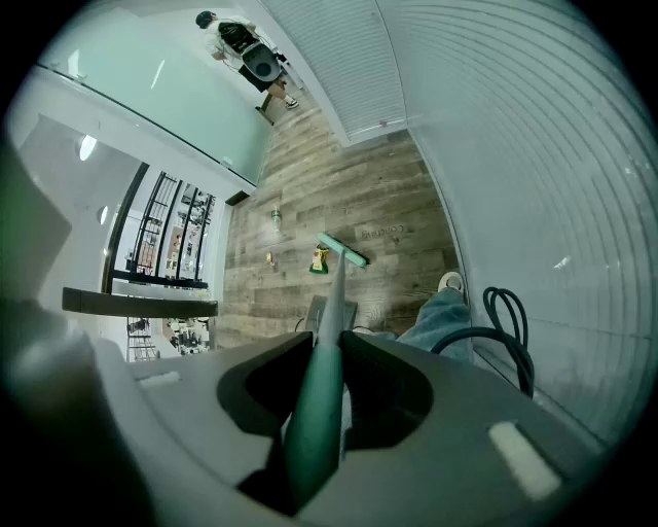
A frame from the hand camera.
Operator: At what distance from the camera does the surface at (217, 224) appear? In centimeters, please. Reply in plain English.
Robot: The depth of the surface at (217, 224) is 134.5 cm.
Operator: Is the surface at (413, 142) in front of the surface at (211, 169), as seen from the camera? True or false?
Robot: true
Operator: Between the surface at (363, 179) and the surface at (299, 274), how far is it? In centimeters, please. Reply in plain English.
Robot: The distance from the surface at (299, 274) to the surface at (363, 179) is 66.2 cm.
